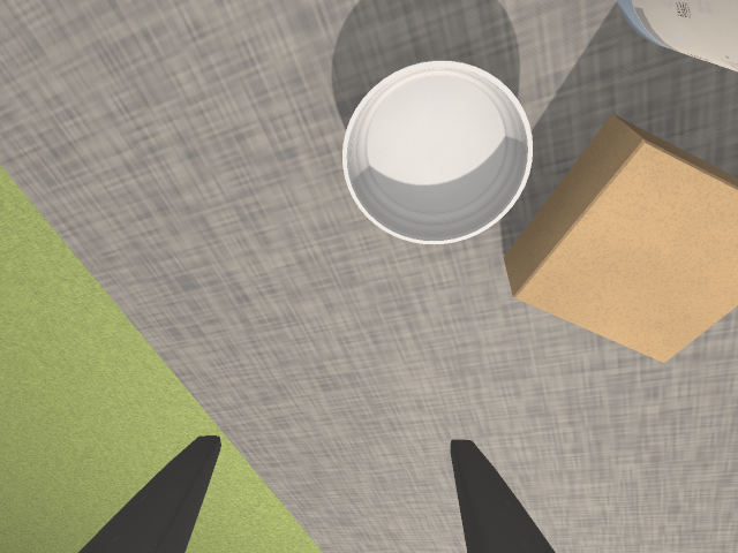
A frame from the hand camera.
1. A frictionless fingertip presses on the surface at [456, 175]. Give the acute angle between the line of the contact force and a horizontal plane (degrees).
Approx. 90 deg.
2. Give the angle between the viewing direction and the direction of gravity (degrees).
Approx. 36 deg.
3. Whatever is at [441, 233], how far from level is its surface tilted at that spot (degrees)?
Approx. 77 deg.
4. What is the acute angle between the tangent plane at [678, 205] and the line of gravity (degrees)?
Approx. 90 deg.
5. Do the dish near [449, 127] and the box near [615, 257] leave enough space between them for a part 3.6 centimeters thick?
Nope.
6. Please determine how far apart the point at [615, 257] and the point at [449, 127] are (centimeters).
Approx. 8.4 centimeters.
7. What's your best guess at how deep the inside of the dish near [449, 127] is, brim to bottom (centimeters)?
Approx. 1.6 centimeters.
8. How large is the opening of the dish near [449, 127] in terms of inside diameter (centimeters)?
Approx. 7.0 centimeters.
